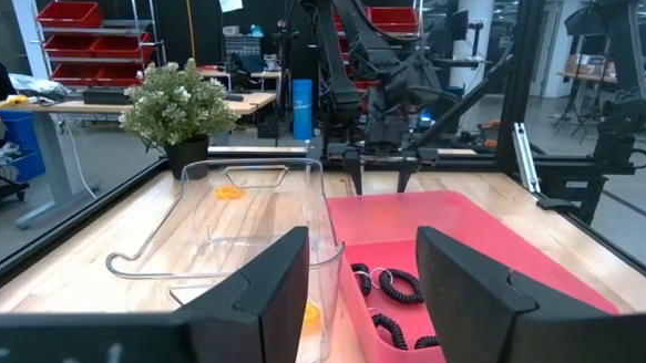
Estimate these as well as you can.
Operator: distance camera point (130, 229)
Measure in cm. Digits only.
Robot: 52.5
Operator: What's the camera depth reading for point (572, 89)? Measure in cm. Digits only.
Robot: 356.9
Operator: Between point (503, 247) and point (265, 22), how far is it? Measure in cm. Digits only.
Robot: 391.1
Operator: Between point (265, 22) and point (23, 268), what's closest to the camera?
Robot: point (23, 268)
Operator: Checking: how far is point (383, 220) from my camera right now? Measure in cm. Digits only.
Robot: 47.3
